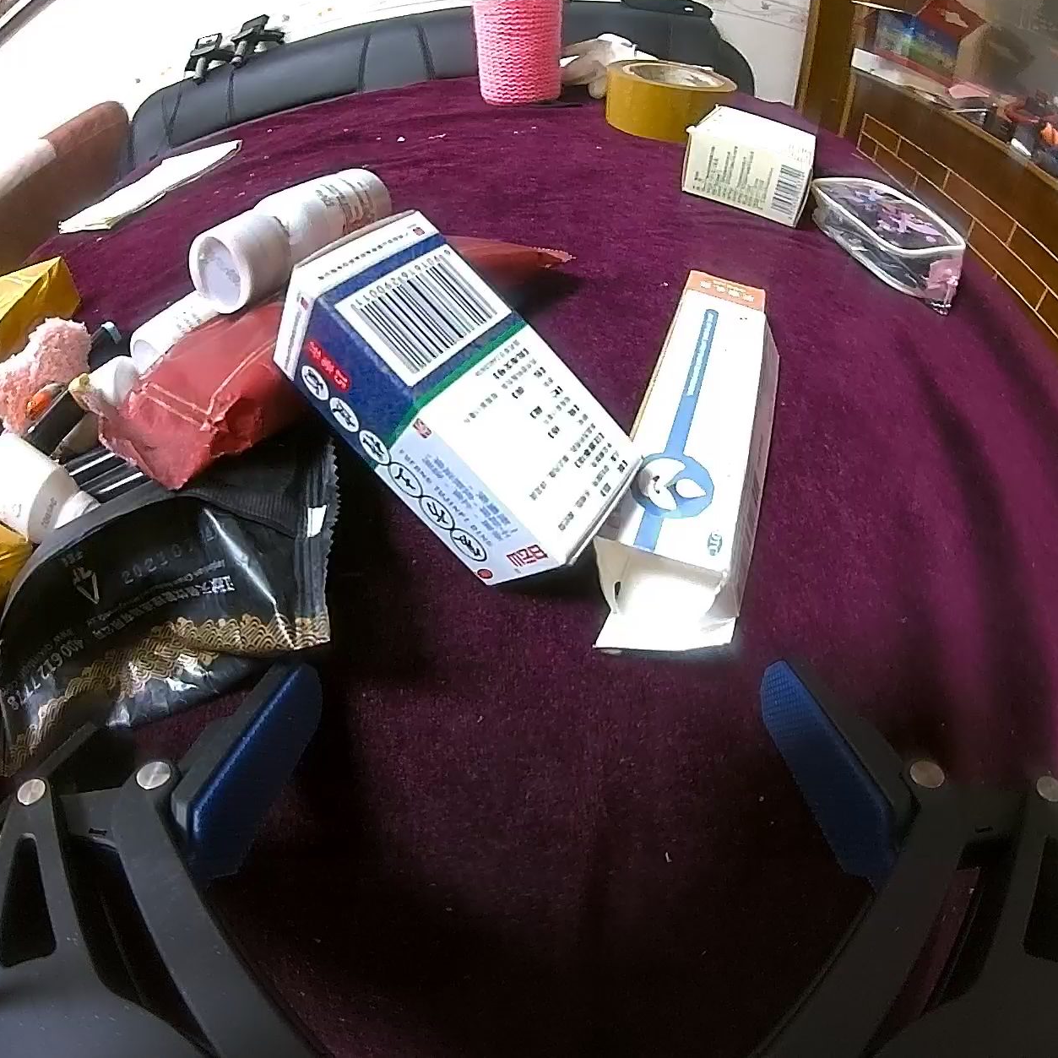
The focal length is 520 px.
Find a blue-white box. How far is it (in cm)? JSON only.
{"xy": [438, 399], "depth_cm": 8.9}
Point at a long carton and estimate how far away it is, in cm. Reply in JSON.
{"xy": [699, 459], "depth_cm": 11.9}
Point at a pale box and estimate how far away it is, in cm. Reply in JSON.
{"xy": [746, 163], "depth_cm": 21.7}
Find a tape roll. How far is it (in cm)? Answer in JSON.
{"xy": [659, 94], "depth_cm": 28.3}
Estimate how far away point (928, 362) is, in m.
0.17
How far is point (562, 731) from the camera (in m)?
0.10
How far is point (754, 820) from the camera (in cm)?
9.0
